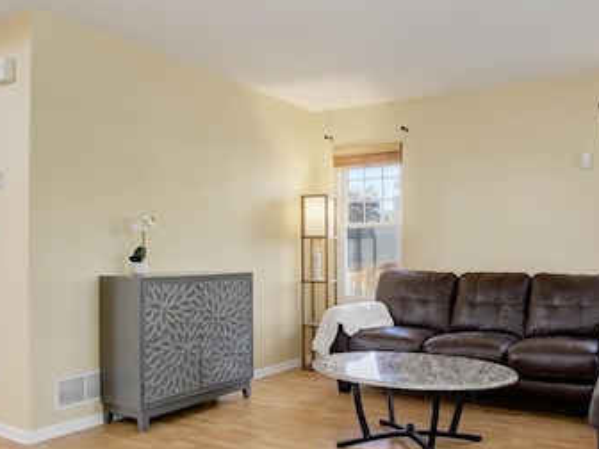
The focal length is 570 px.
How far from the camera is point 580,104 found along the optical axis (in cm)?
446

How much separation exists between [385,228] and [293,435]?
8.44ft

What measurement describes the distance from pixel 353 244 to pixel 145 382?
104 inches

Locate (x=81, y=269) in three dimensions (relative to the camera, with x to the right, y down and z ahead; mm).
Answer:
(-1359, 297, 3876)

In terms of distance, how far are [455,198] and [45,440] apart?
3567 millimetres

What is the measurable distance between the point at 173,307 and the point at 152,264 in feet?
1.63

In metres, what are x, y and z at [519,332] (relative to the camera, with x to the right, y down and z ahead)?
(1.69, 0.83, 4.19)

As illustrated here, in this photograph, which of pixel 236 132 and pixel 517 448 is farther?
pixel 236 132

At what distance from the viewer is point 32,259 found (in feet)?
11.9

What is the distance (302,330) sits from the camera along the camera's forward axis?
18.3 ft

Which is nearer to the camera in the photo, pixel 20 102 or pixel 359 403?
pixel 359 403

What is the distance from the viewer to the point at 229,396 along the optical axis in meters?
4.51

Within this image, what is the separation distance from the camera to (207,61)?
14.8ft

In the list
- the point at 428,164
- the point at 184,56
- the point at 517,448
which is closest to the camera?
the point at 517,448

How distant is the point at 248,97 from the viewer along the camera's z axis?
5181mm

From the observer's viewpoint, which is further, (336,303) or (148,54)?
(336,303)

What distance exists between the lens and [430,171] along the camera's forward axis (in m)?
5.19

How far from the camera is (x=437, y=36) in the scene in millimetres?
3773

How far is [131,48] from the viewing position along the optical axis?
422 cm

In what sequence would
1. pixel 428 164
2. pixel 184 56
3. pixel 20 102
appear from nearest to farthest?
pixel 20 102, pixel 184 56, pixel 428 164

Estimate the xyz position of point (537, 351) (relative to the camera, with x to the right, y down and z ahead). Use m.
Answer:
(1.59, 0.85, 3.62)

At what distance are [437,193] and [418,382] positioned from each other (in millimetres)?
2669

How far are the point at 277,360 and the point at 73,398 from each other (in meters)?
1.96
